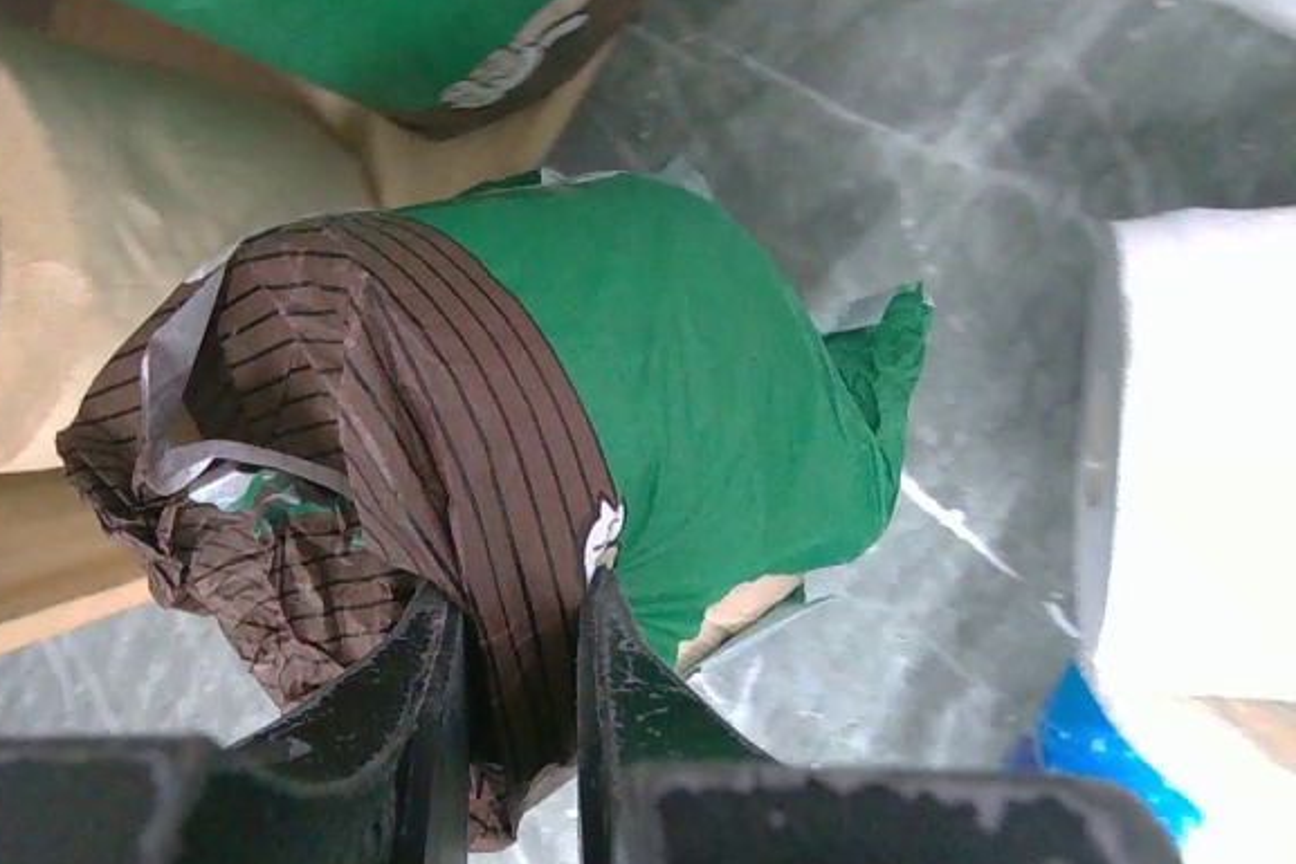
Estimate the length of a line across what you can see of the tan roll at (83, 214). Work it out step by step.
True size ≈ 10.7 cm
Endpoints: (11, 470), (127, 62)
Size in the image = √((127 - 11)² + (470 - 62)²) = 424 px
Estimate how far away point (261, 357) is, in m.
0.13
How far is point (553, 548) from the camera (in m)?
0.12
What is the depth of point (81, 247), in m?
0.19
